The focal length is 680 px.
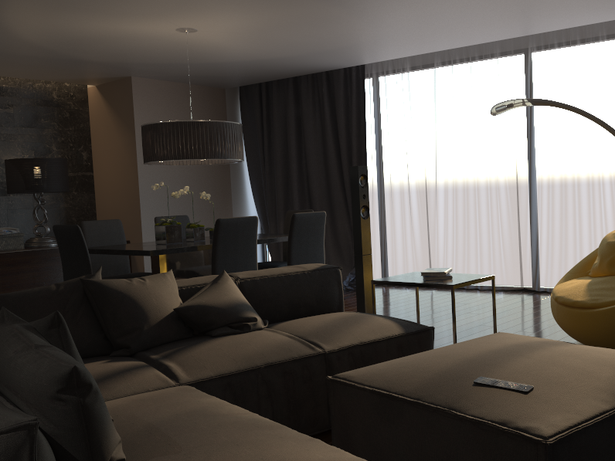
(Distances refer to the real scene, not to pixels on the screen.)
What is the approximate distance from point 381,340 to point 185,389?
1.04 m

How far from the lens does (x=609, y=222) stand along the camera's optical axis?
6.18m

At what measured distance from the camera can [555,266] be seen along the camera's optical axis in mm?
6569

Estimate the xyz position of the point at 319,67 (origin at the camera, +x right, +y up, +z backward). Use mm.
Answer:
(139, 1788, -7519)

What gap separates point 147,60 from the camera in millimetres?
7009

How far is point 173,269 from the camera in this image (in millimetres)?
5628

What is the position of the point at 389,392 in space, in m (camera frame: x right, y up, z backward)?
(0.28, -0.57, -2.37)

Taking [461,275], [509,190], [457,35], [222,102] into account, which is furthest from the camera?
[222,102]

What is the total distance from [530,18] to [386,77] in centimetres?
239

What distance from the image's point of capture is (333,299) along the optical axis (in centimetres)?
405

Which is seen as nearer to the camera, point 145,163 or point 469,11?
point 469,11

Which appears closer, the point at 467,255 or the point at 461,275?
the point at 461,275

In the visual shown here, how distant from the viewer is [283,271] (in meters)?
3.96

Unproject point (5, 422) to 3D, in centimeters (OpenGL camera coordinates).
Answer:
(-56, -36, -138)

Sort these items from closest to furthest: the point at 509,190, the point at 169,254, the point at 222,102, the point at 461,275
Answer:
the point at 461,275
the point at 169,254
the point at 509,190
the point at 222,102

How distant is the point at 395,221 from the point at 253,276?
4.16 meters

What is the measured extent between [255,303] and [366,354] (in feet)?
2.67

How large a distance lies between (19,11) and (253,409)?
3769 mm

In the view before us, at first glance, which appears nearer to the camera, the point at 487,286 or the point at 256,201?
the point at 487,286

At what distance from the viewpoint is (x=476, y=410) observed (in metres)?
2.07

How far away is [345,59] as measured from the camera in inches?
280

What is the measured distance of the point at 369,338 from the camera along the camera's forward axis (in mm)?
3247

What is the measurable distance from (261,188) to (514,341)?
6.50m
